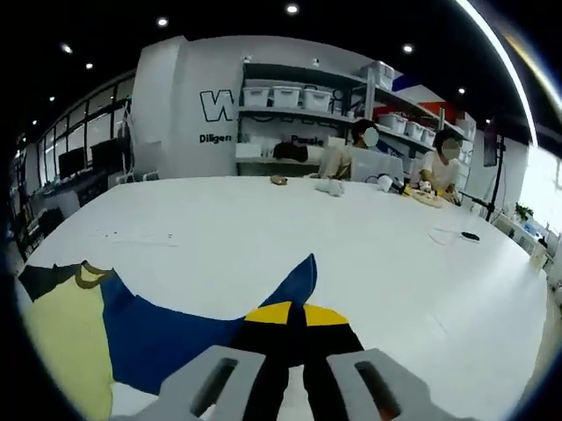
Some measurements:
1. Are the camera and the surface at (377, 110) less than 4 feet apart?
No
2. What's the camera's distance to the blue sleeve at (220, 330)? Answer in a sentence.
The blue sleeve at (220, 330) lies at roughly 0.6 feet from the camera.
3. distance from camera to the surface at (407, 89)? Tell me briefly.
The camera depth at the surface at (407, 89) is 7.5 feet.
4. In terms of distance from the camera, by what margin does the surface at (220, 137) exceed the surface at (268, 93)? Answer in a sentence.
Measured from the camera, the surface at (220, 137) sits behind the surface at (268, 93) by 1.9 feet.
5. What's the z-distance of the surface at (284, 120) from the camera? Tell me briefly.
The depth of the surface at (284, 120) is 7.4 feet.
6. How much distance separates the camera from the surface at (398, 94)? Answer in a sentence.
In this image, the depth of the surface at (398, 94) is roughly 5.7 feet.
